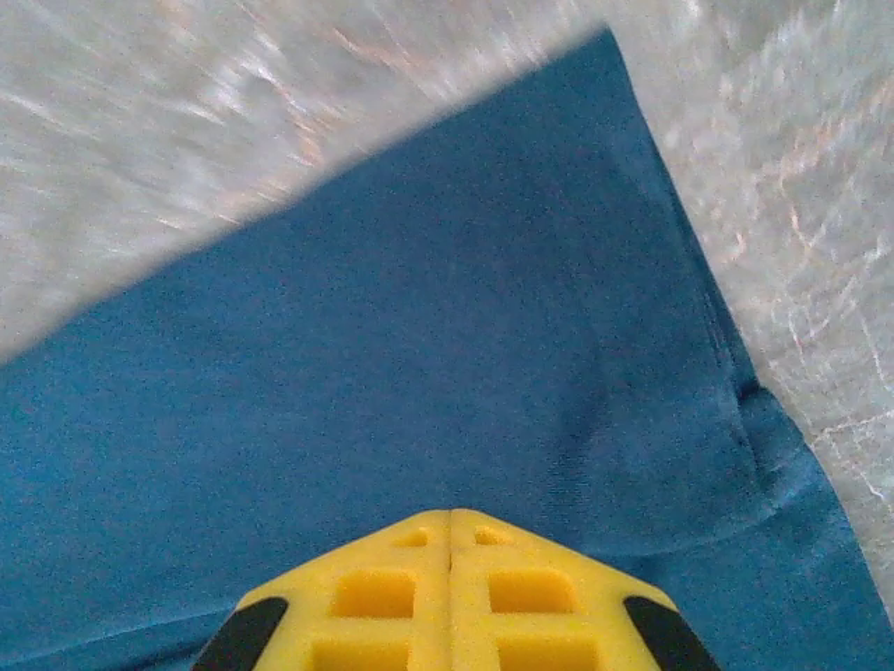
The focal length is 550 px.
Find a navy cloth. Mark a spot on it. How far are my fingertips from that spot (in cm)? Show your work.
Where the fingertips would meet: at (454, 536), depth ≈ 9.3 cm
Navy cloth: at (485, 325), depth ≈ 14.4 cm
Forward = object depth - fingertip depth = 14.4 - 9.3 = 5.1 cm
Right of the fingertips ≈ 0.8 cm
Down from the fingertips ≈ -3.7 cm
Total distance = √(forward² + right² + down²) = √(5.1² + 0.8² + (-3.7)²) = 6.4 cm
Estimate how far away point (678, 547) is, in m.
0.149
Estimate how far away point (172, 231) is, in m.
0.153
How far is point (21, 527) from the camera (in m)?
0.190
